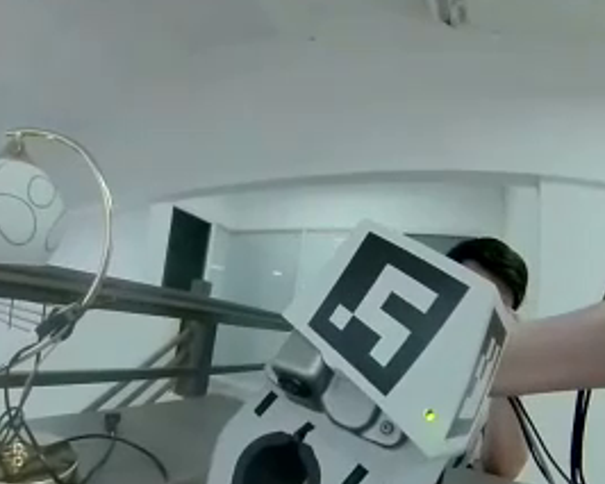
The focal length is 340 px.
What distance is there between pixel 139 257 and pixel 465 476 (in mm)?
4120

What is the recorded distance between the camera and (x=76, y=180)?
12.665 ft

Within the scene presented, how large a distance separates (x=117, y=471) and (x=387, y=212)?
4067 millimetres

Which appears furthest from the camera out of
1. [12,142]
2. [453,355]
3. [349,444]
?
[12,142]

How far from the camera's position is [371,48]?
2833 mm

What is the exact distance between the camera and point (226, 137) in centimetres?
315.3

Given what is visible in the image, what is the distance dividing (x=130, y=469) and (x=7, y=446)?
0.160m

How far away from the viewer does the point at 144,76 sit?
3467 millimetres

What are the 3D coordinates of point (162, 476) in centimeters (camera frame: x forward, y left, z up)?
(33.9, 16.1, -29.3)

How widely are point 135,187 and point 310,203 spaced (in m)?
2.206

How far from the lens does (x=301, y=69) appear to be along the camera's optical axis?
302.5 centimetres

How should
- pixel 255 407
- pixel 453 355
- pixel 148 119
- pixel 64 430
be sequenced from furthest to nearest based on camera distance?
1. pixel 148 119
2. pixel 64 430
3. pixel 255 407
4. pixel 453 355

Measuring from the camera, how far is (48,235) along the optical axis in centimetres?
29.3

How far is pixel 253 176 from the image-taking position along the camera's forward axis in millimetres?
2980

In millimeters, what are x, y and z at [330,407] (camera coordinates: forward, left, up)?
(152, -16, -75)

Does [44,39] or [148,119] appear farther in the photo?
[148,119]

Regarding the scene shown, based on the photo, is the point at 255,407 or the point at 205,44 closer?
the point at 255,407

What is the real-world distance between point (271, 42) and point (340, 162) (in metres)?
1.438

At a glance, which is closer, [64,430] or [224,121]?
[64,430]

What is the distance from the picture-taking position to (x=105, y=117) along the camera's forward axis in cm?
368.8

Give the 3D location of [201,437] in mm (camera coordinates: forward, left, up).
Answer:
(513, 161, -337)

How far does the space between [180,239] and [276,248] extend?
1.303 metres

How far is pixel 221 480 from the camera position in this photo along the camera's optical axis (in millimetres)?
154
